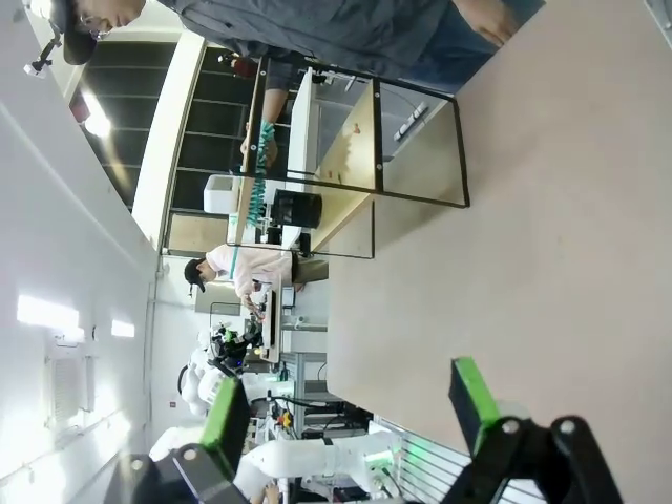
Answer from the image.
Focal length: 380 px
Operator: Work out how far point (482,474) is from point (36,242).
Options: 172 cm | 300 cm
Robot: 300 cm
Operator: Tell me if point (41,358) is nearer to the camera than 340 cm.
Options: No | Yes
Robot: Yes
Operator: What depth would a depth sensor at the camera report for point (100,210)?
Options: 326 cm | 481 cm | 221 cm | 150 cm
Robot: 326 cm
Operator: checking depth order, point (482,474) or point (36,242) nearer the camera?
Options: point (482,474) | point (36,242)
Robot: point (482,474)
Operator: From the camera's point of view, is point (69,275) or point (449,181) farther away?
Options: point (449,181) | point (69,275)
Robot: point (69,275)
